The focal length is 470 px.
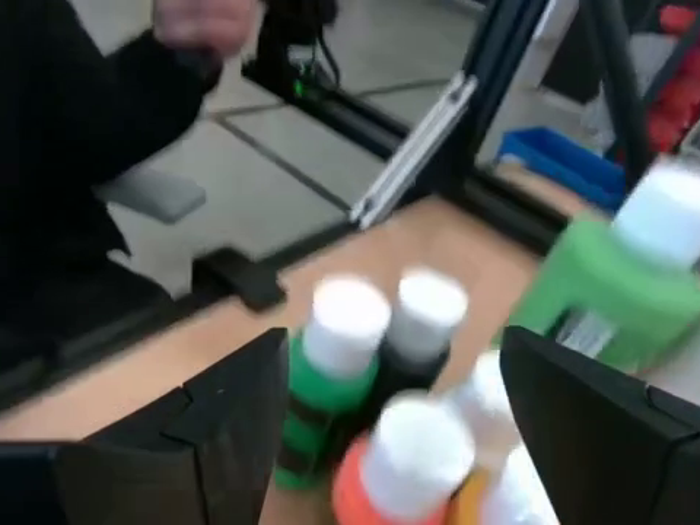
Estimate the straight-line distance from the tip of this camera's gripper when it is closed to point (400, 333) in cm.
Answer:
6.5

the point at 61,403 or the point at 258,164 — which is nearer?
the point at 61,403

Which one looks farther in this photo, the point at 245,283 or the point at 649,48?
the point at 649,48

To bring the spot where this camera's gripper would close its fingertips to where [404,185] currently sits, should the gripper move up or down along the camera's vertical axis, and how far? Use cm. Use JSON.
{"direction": "up", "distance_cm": 8.3}

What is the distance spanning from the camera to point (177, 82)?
0.474m

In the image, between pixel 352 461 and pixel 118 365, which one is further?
pixel 118 365

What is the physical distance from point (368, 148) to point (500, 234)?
16.0 cm

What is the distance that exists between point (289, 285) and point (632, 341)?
7.95 inches

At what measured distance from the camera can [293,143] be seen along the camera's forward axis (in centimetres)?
232.2

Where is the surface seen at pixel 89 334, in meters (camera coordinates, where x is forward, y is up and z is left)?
(0.239, -0.037, 0.132)

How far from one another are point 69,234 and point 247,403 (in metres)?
0.584

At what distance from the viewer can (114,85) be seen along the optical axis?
0.483m

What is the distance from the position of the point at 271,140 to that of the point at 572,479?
91.33 inches

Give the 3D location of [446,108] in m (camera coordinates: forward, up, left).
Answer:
(0.391, 0.127, -0.080)

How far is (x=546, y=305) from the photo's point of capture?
0.167 meters

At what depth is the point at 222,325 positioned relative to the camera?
0.266 meters

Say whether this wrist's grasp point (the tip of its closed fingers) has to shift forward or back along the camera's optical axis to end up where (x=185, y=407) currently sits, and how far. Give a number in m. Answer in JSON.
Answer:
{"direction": "back", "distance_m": 0.042}

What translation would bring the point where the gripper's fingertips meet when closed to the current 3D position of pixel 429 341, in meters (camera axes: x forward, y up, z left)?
(0.062, -0.009, -0.019)

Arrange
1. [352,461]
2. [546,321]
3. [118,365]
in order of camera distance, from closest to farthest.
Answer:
[352,461] → [546,321] → [118,365]

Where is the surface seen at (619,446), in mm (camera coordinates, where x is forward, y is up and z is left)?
(67, -26, -38)

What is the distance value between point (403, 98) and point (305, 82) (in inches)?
104.99

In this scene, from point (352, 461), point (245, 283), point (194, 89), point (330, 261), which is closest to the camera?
point (352, 461)

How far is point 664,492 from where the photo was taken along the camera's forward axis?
59 millimetres

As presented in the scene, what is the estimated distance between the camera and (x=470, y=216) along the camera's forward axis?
43.7 cm

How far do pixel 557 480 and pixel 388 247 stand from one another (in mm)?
289

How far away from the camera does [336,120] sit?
0.509 m

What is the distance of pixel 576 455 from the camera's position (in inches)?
3.03
